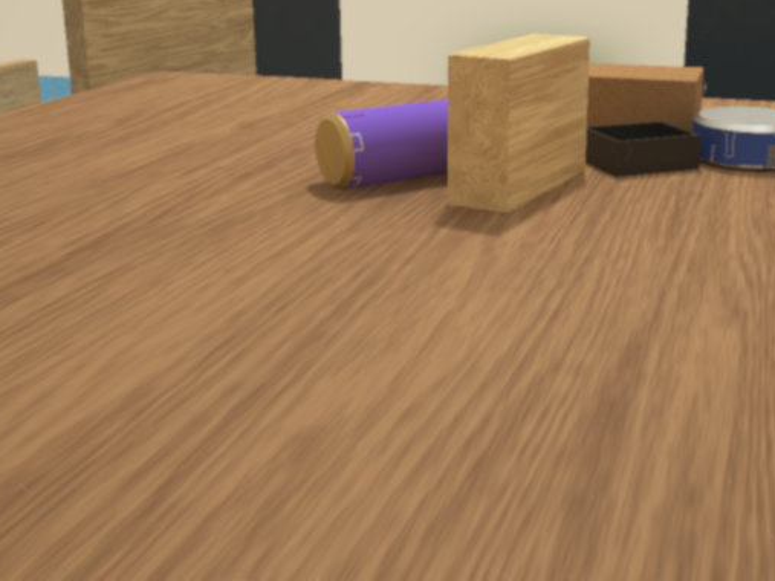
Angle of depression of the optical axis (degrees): 21°
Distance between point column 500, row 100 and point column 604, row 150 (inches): 6 inches
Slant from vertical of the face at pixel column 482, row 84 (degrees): 0°
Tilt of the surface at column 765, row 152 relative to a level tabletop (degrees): 90°
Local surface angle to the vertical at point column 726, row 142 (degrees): 0°
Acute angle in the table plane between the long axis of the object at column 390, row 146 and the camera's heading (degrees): 60°
